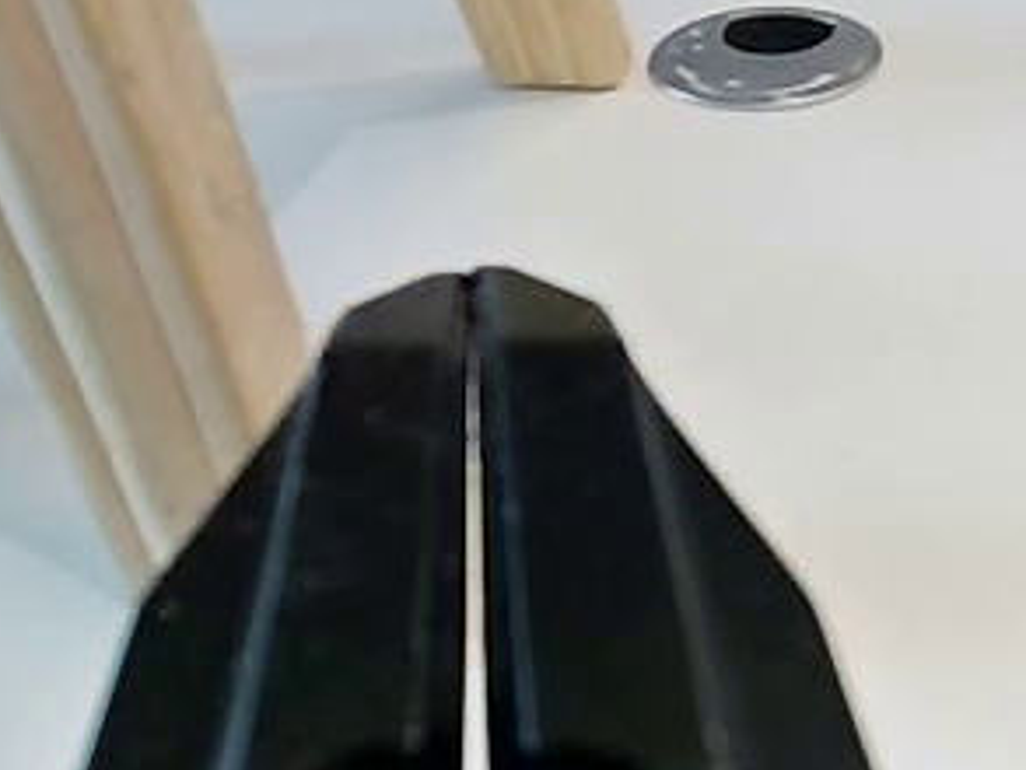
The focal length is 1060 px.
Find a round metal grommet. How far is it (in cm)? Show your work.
Pixel: (751, 57)
Edges: (653, 57), (880, 57)
Span in pixels = 880 - 653 = 227 px
Real span ≈ 5.7 cm
Distance = focal length · real span / span in pixels = 1060 · 5.7 / 227 = 26.6 cm
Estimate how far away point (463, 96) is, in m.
0.293
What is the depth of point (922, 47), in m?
0.275
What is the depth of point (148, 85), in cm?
12.6
